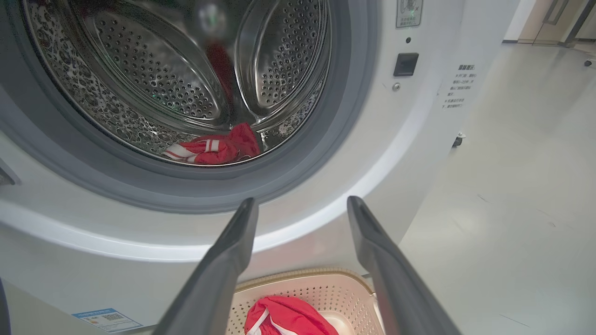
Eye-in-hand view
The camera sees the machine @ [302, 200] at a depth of 12 inches.
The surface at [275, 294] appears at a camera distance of 15 inches.
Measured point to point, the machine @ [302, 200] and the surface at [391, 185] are 5 inches apart.
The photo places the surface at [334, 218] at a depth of 13 inches.
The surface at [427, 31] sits 8 inches from the camera.
